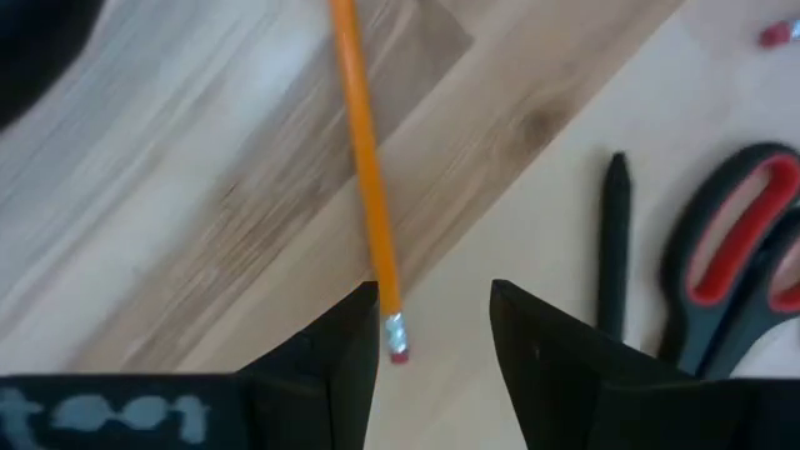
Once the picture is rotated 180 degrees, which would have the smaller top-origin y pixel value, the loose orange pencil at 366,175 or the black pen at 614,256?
the black pen
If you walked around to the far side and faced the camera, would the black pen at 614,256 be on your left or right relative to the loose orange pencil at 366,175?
left
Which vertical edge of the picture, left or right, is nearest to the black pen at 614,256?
right
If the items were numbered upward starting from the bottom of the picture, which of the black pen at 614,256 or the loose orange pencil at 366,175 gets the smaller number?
the black pen
